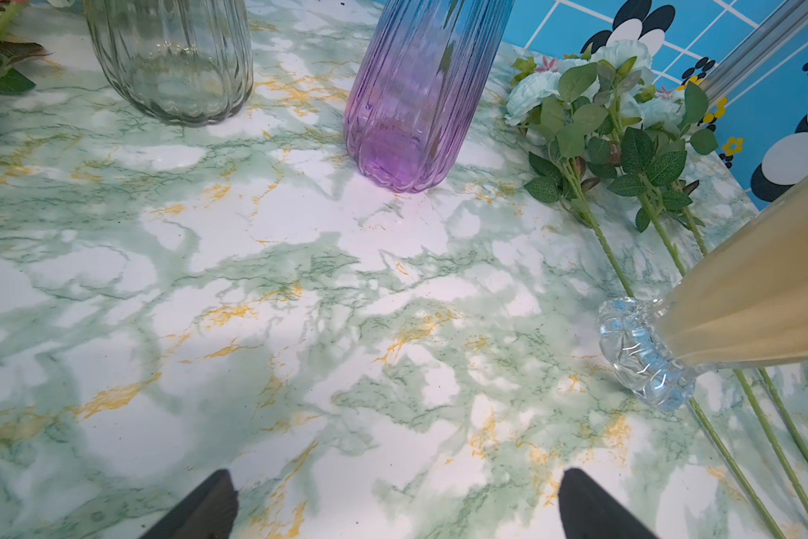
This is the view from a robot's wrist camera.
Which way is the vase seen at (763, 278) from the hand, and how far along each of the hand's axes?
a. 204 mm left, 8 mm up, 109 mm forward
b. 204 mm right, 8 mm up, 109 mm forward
b
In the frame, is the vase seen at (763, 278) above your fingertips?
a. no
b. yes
b
